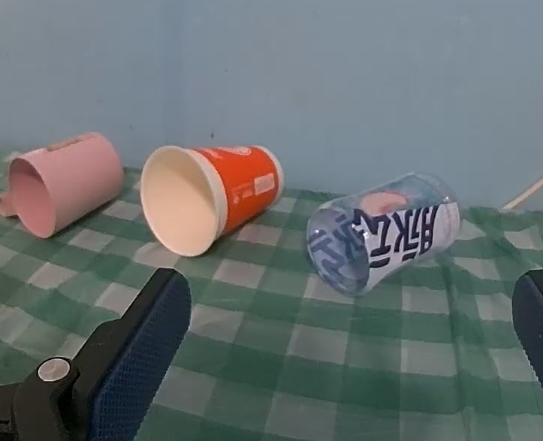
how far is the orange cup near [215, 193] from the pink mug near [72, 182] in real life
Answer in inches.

5.4 in

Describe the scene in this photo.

Three drinking vessels lie on their sides on a green and white checked cloth in front of a plain light blue wall. One is pink, one is orange with a white inside, and one is clear with blue and white printing. Dark gripper fingers show at the lower left and right edges.

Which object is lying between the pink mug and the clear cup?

The orange cup is between them.

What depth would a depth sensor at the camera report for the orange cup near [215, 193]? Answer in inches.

13.2 in

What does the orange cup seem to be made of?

It seems to be made of paper.

